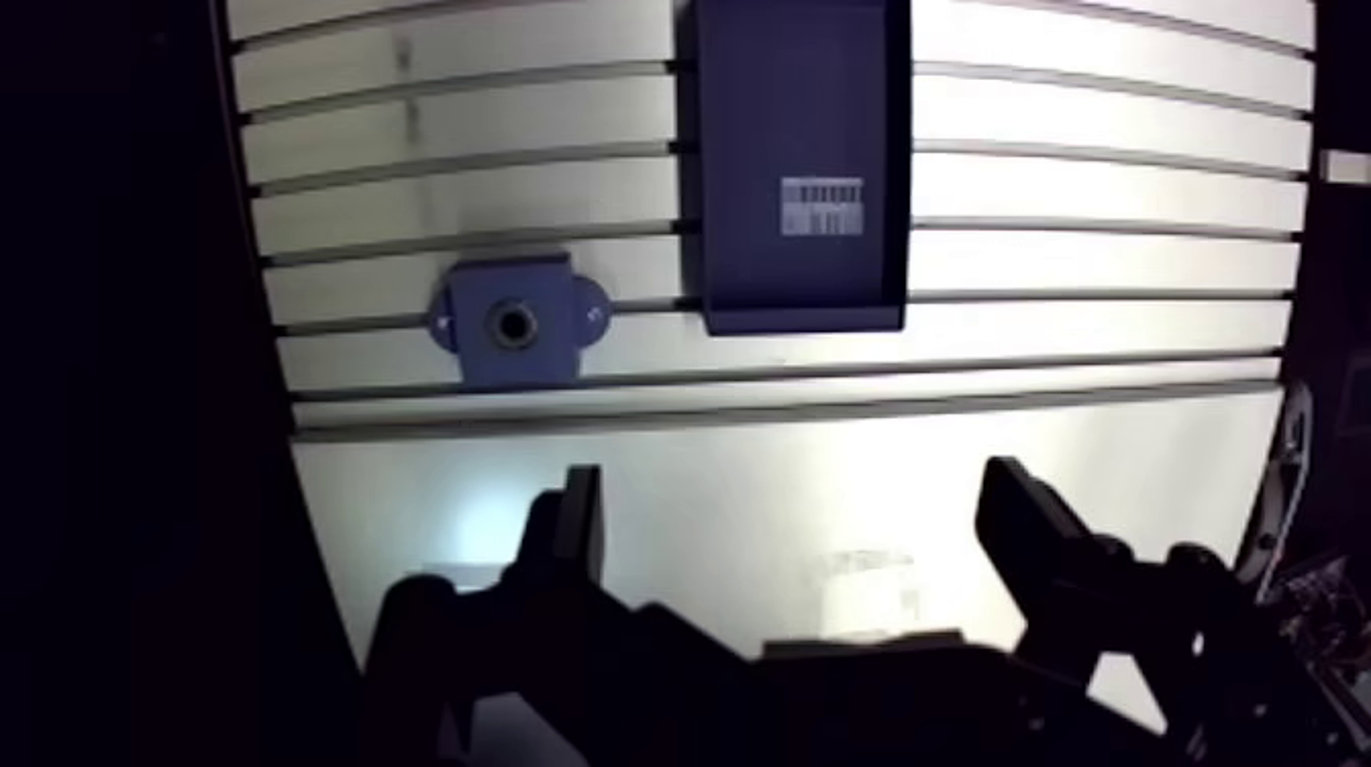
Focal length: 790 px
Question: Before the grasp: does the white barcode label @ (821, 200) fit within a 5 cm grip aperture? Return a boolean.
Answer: true

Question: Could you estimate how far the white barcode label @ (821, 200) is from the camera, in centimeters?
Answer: 46.4 cm

